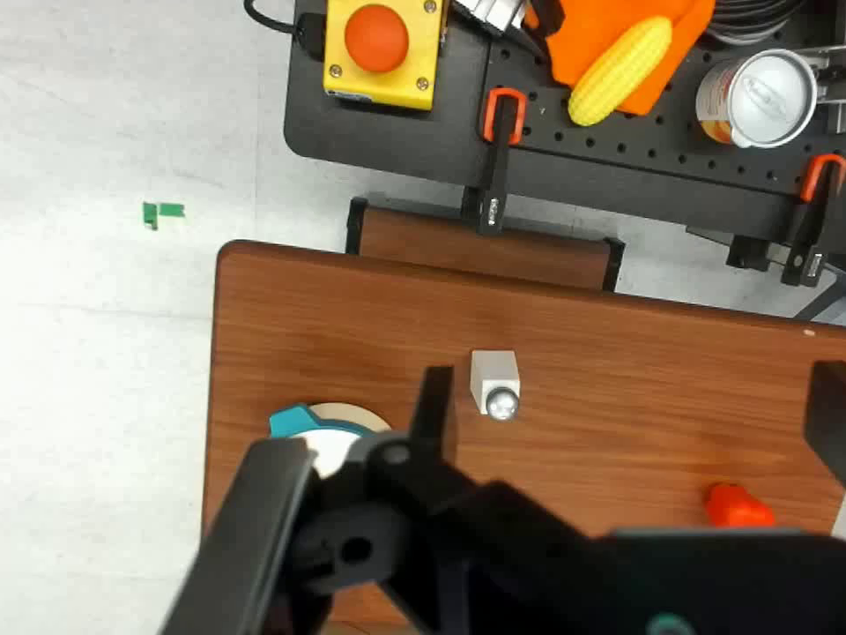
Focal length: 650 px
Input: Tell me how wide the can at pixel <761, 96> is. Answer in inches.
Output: approx. 3.3 in
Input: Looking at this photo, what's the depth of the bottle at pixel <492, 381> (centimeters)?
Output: approx. 49.6 cm
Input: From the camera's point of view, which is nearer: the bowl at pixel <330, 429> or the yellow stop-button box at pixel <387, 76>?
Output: the yellow stop-button box
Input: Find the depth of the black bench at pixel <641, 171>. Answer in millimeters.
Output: approx. 518 mm
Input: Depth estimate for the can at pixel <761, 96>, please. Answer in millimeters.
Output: approx. 445 mm
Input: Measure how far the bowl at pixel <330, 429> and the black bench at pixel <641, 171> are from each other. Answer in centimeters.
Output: approx. 31.7 cm
